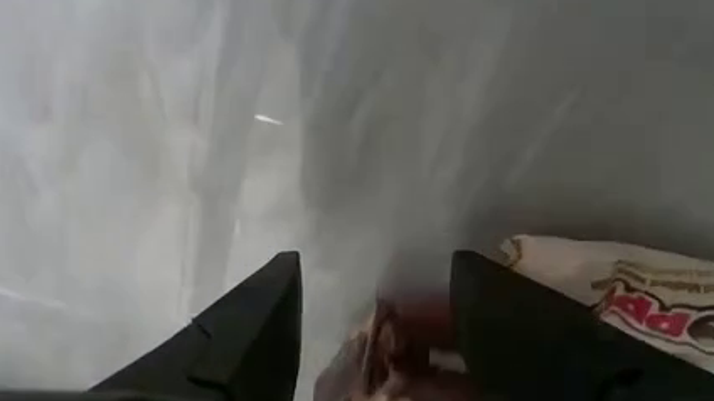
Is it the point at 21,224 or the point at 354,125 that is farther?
the point at 21,224

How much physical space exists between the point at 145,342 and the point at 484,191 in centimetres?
13.7

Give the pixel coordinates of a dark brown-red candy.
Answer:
(384,363)

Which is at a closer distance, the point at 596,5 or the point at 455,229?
the point at 596,5

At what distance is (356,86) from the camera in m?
0.12

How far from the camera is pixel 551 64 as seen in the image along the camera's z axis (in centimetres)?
10.9

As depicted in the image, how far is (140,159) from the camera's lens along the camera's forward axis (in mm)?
135

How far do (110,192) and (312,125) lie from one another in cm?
6.2

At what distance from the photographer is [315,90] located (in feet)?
0.38

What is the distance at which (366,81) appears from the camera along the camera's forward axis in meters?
0.11

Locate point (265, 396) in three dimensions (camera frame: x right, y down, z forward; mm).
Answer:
(-12, 26, 72)

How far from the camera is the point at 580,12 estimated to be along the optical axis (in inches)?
3.98

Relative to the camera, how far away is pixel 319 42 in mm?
109

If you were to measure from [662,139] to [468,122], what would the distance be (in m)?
0.04

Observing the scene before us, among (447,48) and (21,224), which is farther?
(21,224)

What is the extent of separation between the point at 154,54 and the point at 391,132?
5.4 cm

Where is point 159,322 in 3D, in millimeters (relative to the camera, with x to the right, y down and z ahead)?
(-69, 42, 186)

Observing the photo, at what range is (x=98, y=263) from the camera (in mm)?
166
